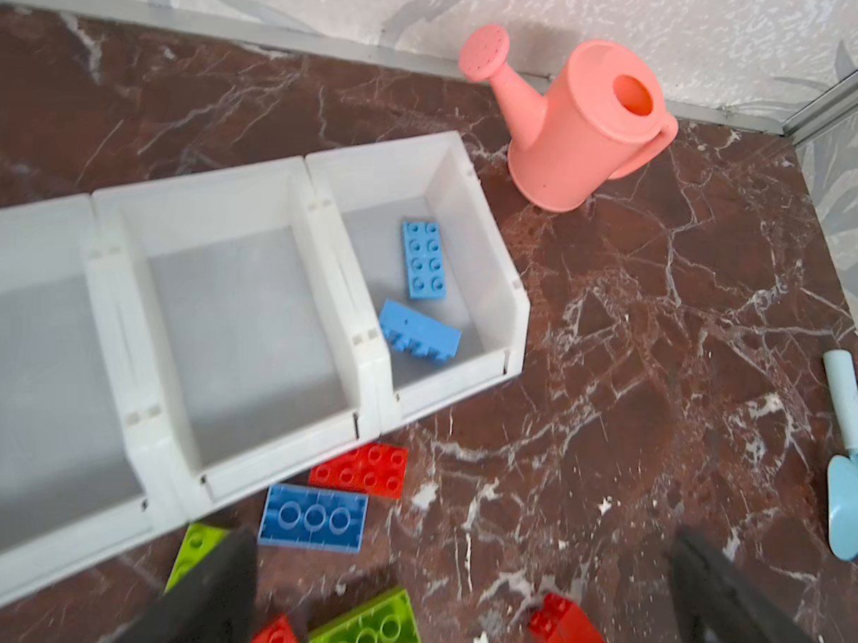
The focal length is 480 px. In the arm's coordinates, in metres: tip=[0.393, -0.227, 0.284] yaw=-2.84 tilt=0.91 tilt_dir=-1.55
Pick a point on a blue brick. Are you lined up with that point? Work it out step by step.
Blue brick: pixel (310, 516)
Where the gripper would land, going straight down: (326, 519)
Offset right in the picture: about -0.010 m
Offset up in the picture: about 0.002 m
Picture right, in the arm's axes = (cos(yaw), sin(yaw)) = (cos(-2.84), sin(-2.84)) = (-0.955, -0.297)
Picture up, in the arm's axes = (-sin(yaw), cos(yaw)) = (0.297, -0.955)
Move = offset right * picture right + offset up * picture up = -0.010 * (-0.955, -0.297) + 0.002 * (0.297, -0.955) = (0.010, 0.001) m
Goal = tip + move = (0.393, -0.227) + (0.010, 0.001) = (0.403, -0.226) m
Distance to move = sqrt(0.010^2 + 0.001^2) = 0.010 m
Lined up (within 0.02 m)? 0.010 < 0.02, so yes
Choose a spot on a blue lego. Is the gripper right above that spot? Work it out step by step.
Blue lego: pixel (415, 333)
Where the gripper would land, going straight down: (326, 519)
Offset right in the picture: about 0.051 m
Offset up in the picture: about 0.117 m
Picture right, in the arm's axes = (cos(yaw), sin(yaw)) = (cos(-2.84), sin(-2.84)) = (-0.955, -0.297)
Picture up, in the arm's axes = (-sin(yaw), cos(yaw)) = (0.297, -0.955)
Move = offset right * picture right + offset up * picture up = 0.051 * (-0.955, -0.297) + 0.117 * (0.297, -0.955) = (-0.014, -0.127) m
Goal = tip + move = (0.393, -0.227) + (-0.014, -0.127) = (0.379, -0.354) m
Distance to move = sqrt((-0.014)^2 + (-0.127)^2) = 0.128 m
Lined up (within 0.02 m)? 0.128 >= 0.02, so no
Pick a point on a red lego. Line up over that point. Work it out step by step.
Red lego: pixel (566, 635)
Where the gripper would land, going straight down: (326, 519)
Offset right in the picture: about 0.167 m
Offset up in the picture: about -0.072 m
Picture right, in the arm's axes = (cos(yaw), sin(yaw)) = (cos(-2.84), sin(-2.84)) = (-0.955, -0.297)
Picture up, in the arm's axes = (-sin(yaw), cos(yaw)) = (0.297, -0.955)
Move = offset right * picture right + offset up * picture up = 0.167 * (-0.955, -0.297) + (-0.072) * (0.297, -0.955) = (-0.181, 0.019) m
Goal = tip + move = (0.393, -0.227) + (-0.181, 0.019) = (0.212, -0.208) m
Distance to move = sqrt((-0.181)^2 + 0.019^2) = 0.182 m
Lined up to begin with (within 0.02 m)? 0.182 >= 0.02, so no
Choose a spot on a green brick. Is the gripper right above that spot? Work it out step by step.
Green brick: pixel (367, 638)
Where the gripper would land, going straight down: (326, 519)
Offset right in the picture: about 0.032 m
Offset up in the picture: about -0.065 m
Picture right, in the arm's axes = (cos(yaw), sin(yaw)) = (cos(-2.84), sin(-2.84)) = (-0.955, -0.297)
Picture up, in the arm's axes = (-sin(yaw), cos(yaw)) = (0.297, -0.955)
Move = offset right * picture right + offset up * picture up = 0.032 * (-0.955, -0.297) + (-0.065) * (0.297, -0.955) = (-0.050, 0.053) m
Goal = tip + move = (0.393, -0.227) + (-0.050, 0.053) = (0.343, -0.174) m
Distance to move = sqrt((-0.050)^2 + 0.053^2) = 0.073 m
Lined up (within 0.02 m)? 0.073 >= 0.02, so no
